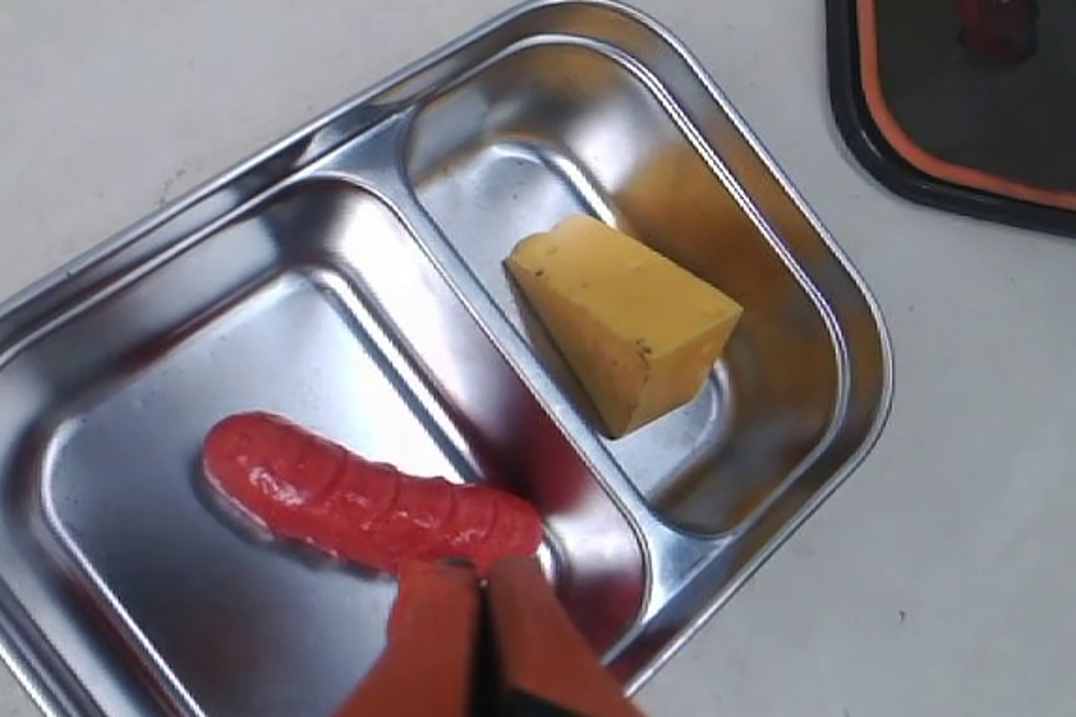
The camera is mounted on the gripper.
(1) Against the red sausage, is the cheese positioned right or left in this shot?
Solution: Right
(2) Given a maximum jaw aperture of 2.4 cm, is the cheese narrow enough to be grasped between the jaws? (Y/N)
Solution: N
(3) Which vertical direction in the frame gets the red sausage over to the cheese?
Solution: Up
